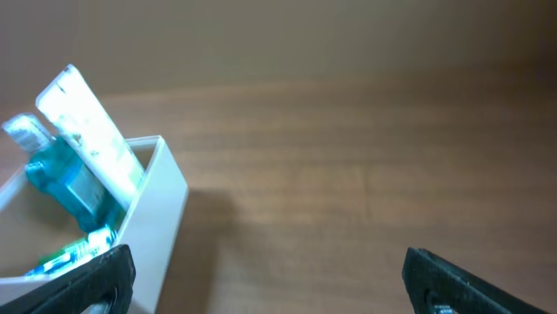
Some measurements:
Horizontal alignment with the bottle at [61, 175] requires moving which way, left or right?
left
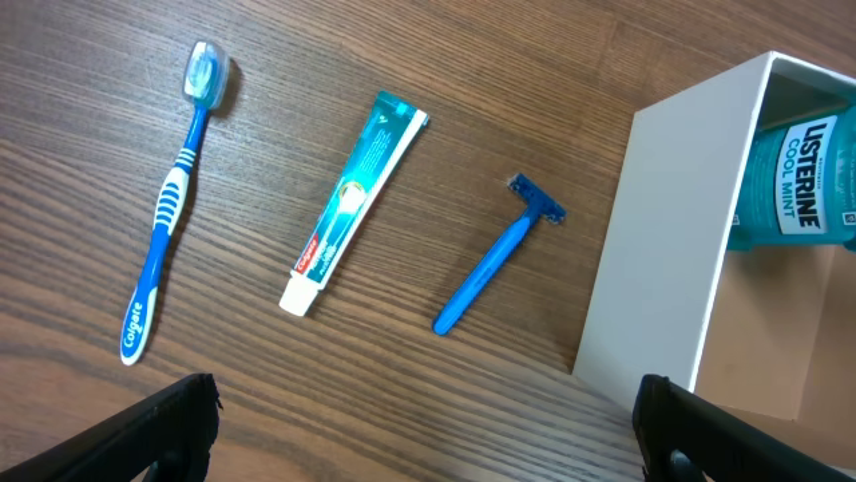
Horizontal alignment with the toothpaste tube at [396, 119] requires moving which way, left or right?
left
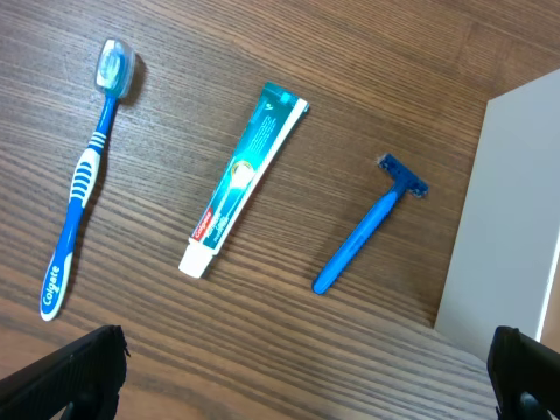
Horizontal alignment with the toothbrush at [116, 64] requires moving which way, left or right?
left
